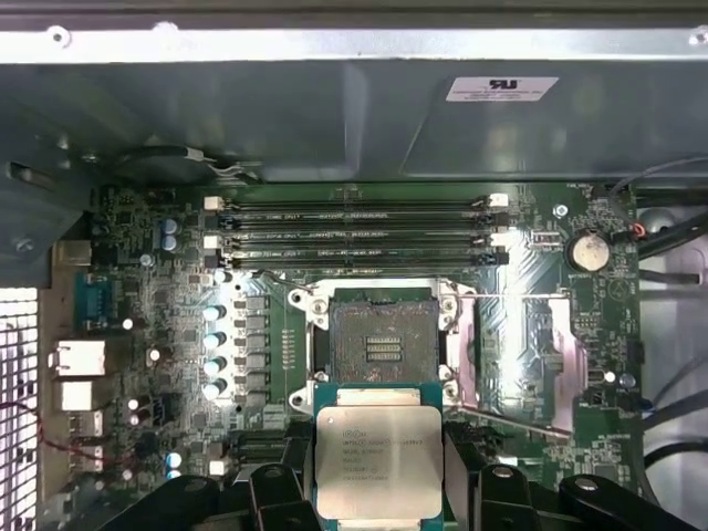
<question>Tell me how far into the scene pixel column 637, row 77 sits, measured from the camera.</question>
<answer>About 0.11m.</answer>
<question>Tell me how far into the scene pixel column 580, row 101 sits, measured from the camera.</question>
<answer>About 0.14m.</answer>
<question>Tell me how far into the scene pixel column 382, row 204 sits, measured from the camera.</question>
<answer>About 0.24m.</answer>
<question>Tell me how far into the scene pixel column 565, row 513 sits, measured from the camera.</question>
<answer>About 0.10m.</answer>
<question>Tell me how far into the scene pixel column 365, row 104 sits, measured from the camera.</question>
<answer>About 0.14m.</answer>
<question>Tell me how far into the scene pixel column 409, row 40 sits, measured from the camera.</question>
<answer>About 0.09m.</answer>
